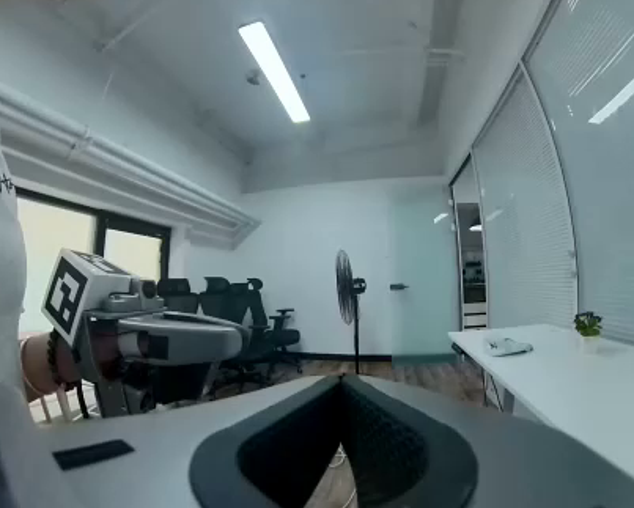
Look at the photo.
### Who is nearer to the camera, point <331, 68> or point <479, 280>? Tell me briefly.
That would be point <331, 68>.

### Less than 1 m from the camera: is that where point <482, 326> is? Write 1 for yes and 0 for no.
0

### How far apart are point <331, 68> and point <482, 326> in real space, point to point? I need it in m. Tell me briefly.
~3.8 m

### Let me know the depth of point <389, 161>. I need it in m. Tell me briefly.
That's 3.2 m.

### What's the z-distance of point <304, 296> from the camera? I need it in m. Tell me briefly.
Estimated at 3.3 m.

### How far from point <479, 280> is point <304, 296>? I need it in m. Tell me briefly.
Looks like 2.4 m.

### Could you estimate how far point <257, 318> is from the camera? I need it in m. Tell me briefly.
The depth is 3.0 m.

